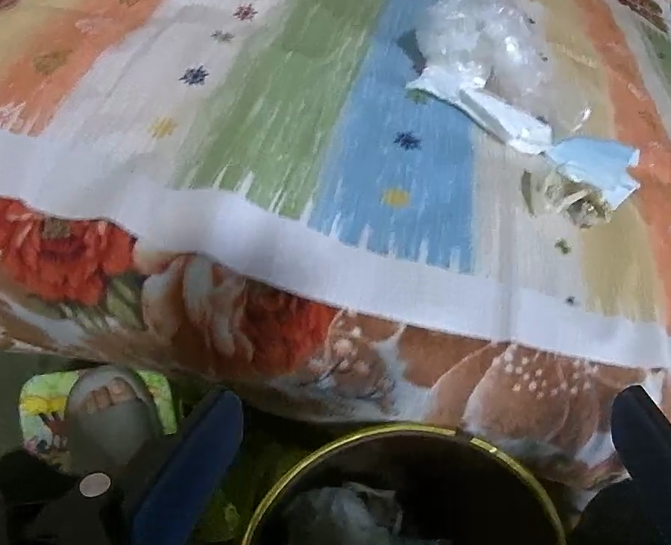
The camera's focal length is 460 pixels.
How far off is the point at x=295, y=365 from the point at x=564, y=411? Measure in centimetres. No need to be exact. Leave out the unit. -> 19
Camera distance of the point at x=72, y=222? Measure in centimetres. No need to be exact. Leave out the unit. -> 26
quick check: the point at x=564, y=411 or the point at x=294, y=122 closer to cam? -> point at x=564, y=411
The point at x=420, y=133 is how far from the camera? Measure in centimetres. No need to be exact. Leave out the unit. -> 36
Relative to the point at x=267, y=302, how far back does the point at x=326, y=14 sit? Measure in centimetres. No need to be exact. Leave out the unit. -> 15
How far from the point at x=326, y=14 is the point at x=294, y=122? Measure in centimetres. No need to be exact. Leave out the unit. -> 17
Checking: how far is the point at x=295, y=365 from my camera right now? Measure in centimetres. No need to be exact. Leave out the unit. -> 28
